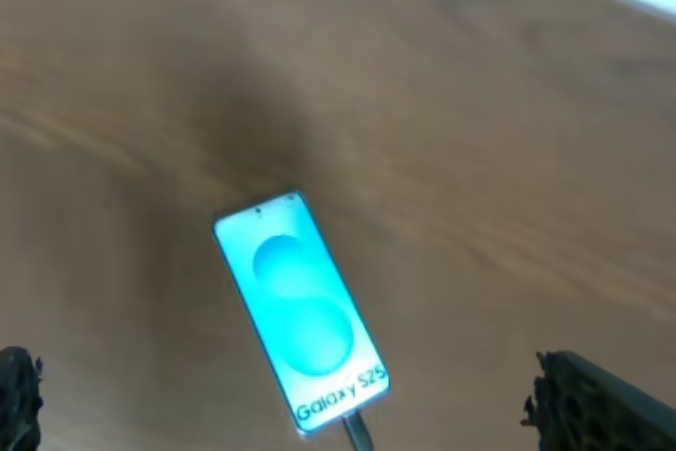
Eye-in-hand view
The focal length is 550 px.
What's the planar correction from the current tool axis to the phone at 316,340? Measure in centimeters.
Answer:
2.0 right; 16.7 down
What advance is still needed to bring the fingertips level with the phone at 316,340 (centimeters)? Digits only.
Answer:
19.9
